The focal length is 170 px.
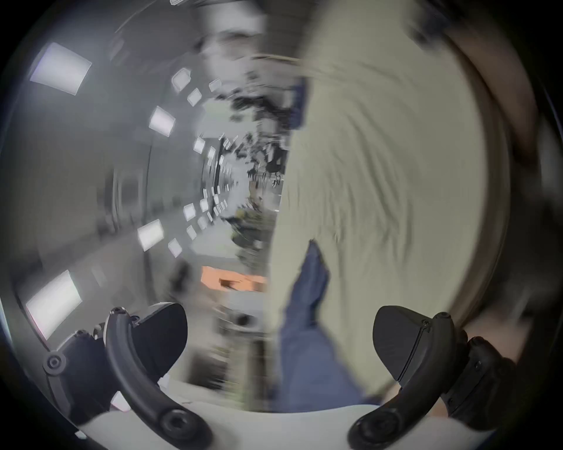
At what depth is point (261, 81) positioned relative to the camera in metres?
2.553

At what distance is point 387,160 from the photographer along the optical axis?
218 mm

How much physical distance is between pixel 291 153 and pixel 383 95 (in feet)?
2.449

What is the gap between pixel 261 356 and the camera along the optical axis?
1309mm

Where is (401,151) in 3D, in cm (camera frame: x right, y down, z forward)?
(17.6, -10.9, 18.8)

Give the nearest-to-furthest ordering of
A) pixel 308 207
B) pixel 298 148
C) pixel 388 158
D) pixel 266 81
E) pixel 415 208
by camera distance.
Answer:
pixel 415 208, pixel 388 158, pixel 308 207, pixel 298 148, pixel 266 81

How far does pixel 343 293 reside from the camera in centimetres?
31.9

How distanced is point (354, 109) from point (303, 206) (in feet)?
1.351

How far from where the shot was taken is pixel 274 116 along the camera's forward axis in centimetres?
245.3

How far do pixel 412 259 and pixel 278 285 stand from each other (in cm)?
85.1

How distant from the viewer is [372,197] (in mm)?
260

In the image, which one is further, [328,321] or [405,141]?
[328,321]

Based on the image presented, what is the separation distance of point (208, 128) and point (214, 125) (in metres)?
0.261

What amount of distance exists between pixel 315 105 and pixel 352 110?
31.5 centimetres

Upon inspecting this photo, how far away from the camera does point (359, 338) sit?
0.759ft

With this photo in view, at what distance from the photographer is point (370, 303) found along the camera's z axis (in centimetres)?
23.5

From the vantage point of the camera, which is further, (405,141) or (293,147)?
(293,147)

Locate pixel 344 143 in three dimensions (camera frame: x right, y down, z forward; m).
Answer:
(0.152, -0.198, 0.352)

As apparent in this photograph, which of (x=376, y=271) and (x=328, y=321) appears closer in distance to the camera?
(x=376, y=271)

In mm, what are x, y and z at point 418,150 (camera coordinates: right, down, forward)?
(182, -100, 158)

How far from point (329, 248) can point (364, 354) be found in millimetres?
259

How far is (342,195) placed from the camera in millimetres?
368

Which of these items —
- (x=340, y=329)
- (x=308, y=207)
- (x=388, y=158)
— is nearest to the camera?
(x=388, y=158)
